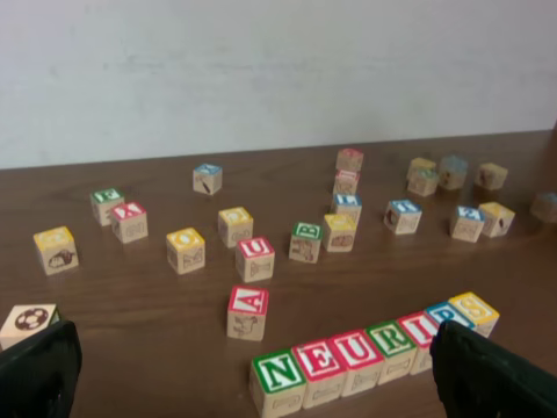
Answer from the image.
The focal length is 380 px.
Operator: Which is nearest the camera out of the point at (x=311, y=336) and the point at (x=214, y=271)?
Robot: the point at (x=311, y=336)
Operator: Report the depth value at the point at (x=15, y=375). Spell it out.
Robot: seven centimetres
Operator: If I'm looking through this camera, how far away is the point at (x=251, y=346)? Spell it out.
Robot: thirty centimetres
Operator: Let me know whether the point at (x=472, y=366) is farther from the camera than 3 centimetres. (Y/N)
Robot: Y
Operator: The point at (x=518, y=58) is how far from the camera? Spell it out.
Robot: eighty-one centimetres
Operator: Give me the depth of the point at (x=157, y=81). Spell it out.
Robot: fifty-five centimetres
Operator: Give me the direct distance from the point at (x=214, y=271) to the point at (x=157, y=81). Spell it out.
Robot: thirty-two centimetres
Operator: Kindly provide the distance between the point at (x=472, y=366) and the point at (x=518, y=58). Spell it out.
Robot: ninety-two centimetres
